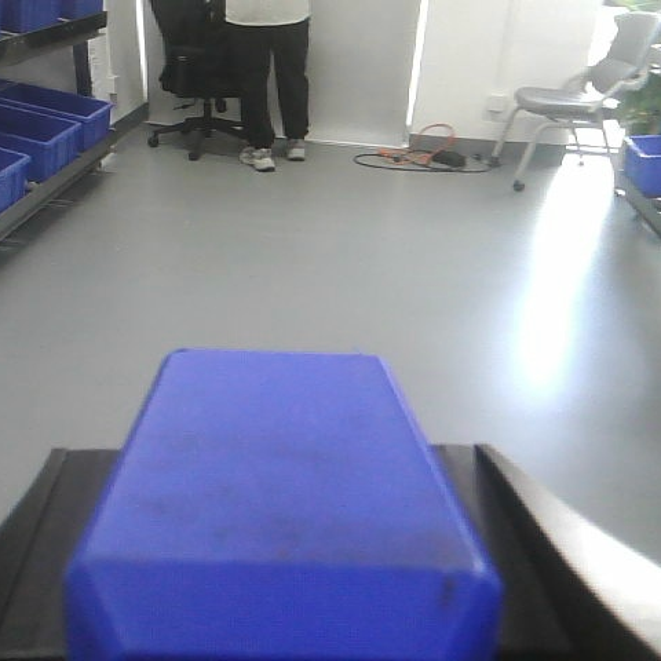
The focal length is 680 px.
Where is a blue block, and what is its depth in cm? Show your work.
Pixel: (278, 517)
Endpoints: (98, 506), (459, 506)
Apparent span = 459 - 98 = 361 px
Actual span ~ 4.1 cm
Distance from the camera = focal length * actual span / apparent span = 680 * 4.1 / 361 = 7.7 cm
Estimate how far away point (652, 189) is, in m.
2.717
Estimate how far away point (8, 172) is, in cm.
223.1
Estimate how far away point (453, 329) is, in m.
2.163
